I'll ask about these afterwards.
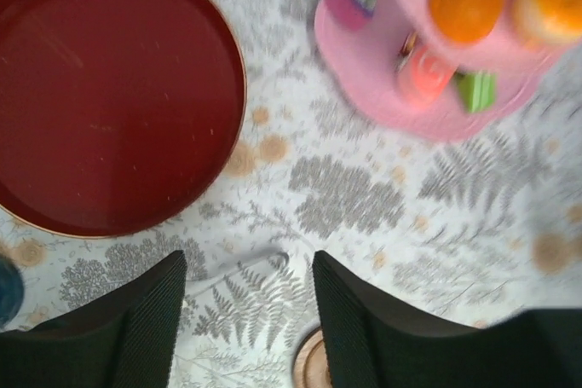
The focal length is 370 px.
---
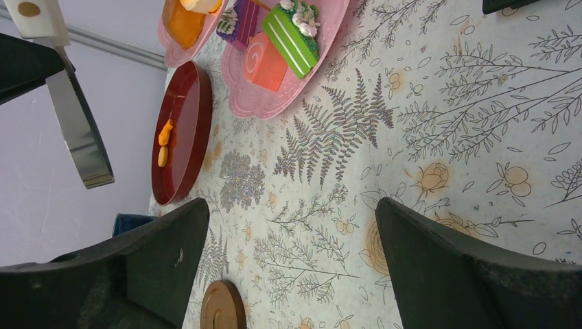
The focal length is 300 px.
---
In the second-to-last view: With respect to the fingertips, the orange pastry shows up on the right side of the frame.
